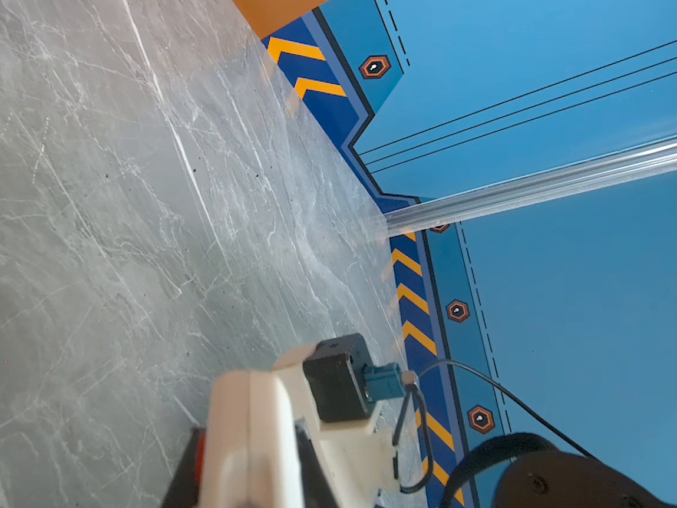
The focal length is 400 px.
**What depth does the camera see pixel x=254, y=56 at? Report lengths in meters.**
0.472 m

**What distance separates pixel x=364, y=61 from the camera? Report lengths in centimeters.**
60.0 cm

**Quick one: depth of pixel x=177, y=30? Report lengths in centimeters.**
32.7 cm

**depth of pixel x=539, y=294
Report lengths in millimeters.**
896 mm

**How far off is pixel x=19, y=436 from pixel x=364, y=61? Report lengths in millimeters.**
591 mm

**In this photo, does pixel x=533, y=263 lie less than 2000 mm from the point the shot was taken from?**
yep

